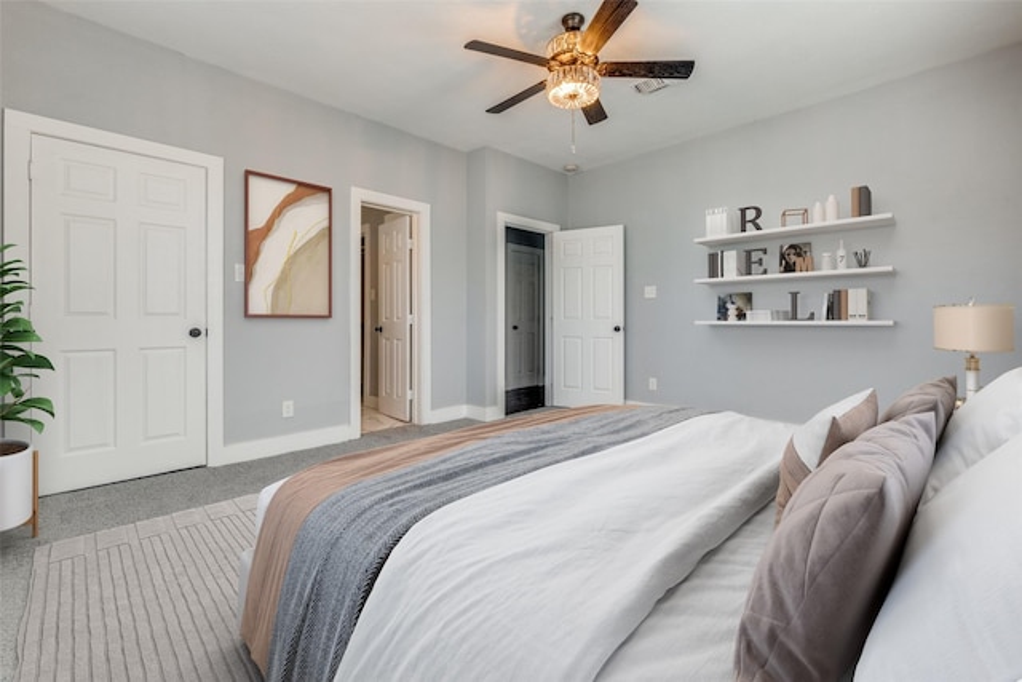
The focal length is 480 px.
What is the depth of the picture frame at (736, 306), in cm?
438.7
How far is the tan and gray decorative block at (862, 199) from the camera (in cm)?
362.9
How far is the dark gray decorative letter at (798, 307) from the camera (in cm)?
400.4
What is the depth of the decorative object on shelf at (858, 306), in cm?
366.4
